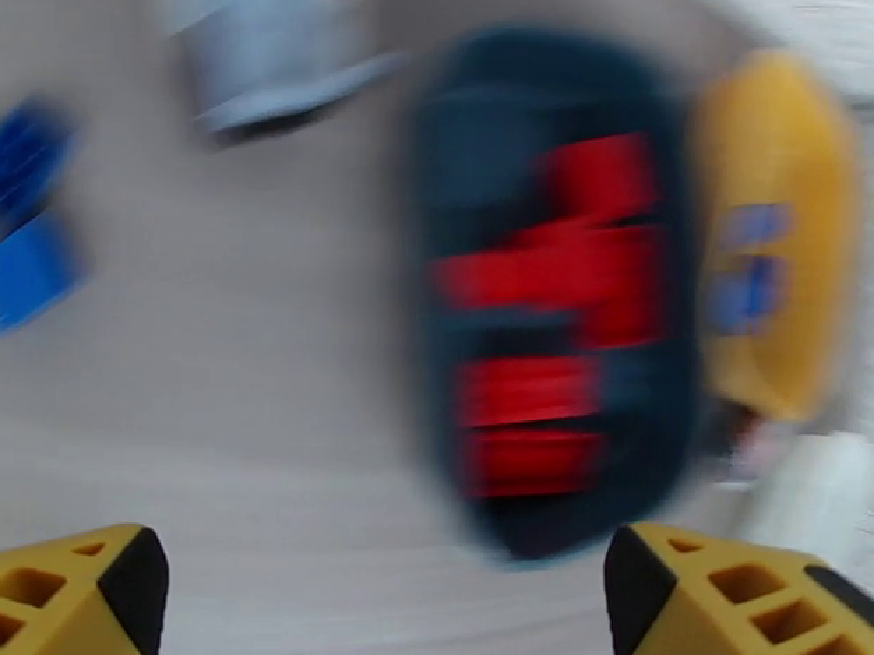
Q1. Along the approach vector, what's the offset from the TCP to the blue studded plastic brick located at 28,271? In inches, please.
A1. 4.8 inches

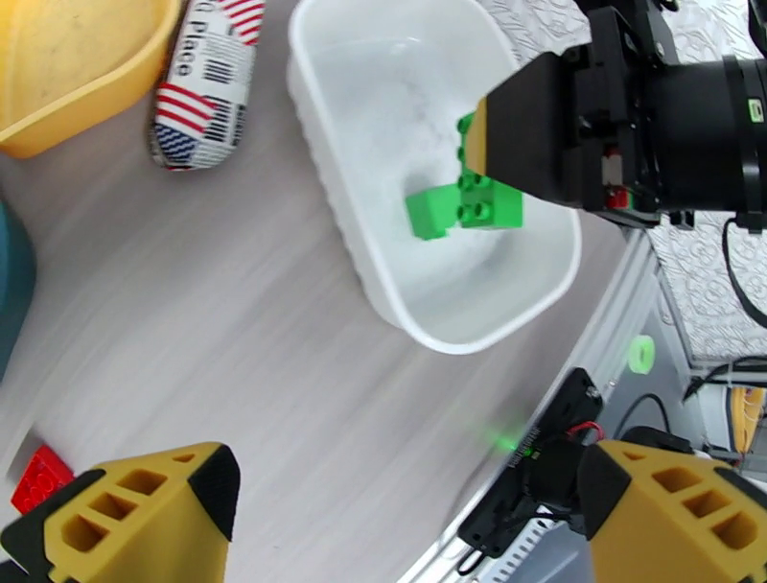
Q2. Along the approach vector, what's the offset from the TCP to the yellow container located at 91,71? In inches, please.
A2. 6.6 inches

